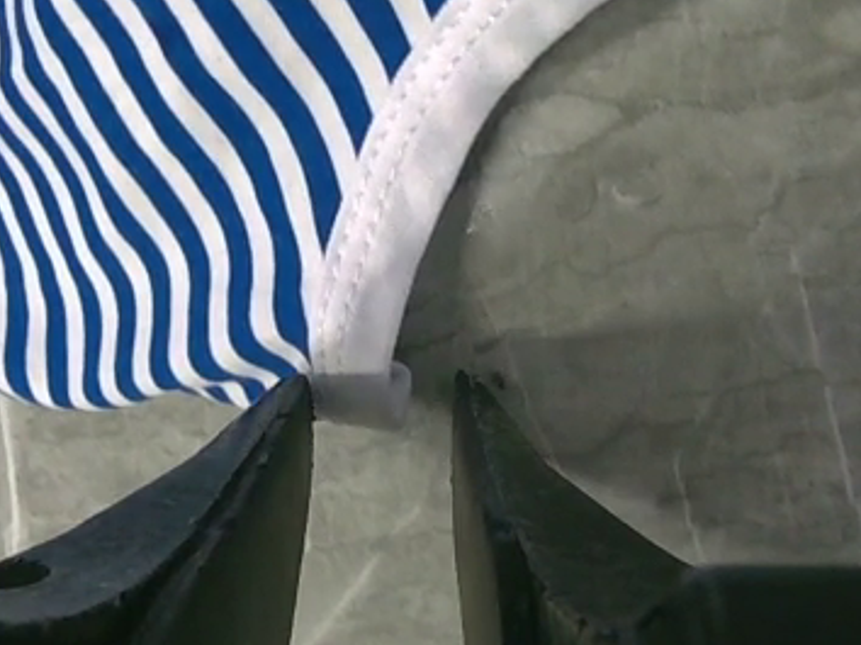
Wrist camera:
How far apart sideways are the gripper tips and the fabric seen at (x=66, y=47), and in what direction? Report lengths in centimetres.
5.1 centimeters to the left
What is the remaining forward travel for the fingers to reach the fabric? Report lengths in centimetres.
4.6 centimeters
